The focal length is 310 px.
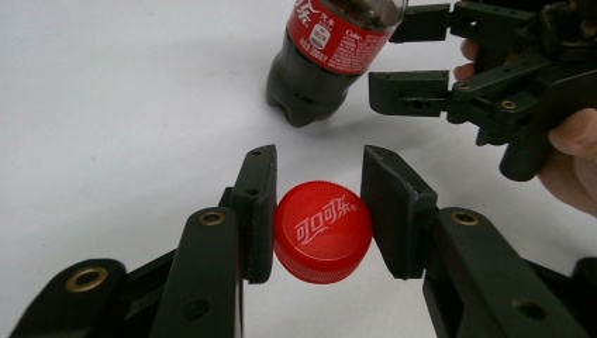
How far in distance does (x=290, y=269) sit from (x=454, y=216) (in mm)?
47

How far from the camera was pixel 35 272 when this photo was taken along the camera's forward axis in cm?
14.4

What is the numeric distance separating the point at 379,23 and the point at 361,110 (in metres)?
0.118

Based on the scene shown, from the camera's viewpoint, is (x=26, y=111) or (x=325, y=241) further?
(x=26, y=111)

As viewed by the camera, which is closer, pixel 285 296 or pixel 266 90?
pixel 285 296

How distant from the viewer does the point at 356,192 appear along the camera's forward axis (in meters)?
0.235

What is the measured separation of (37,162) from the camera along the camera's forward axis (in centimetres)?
16.5

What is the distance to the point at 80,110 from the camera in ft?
0.611

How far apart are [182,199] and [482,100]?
0.176m

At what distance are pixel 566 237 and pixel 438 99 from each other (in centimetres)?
26.1

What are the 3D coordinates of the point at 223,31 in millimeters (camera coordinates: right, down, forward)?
(-64, -117, 259)

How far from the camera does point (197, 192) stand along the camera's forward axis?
0.624ft

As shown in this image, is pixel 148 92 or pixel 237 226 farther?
pixel 148 92

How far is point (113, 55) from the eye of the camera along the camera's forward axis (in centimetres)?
21.1

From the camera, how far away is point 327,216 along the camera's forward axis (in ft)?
0.305

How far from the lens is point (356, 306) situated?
19.4 centimetres

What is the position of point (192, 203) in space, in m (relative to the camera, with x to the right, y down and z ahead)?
(-0.065, 0.021, 0.186)

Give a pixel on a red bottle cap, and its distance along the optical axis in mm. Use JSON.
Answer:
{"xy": [323, 231], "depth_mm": 90}
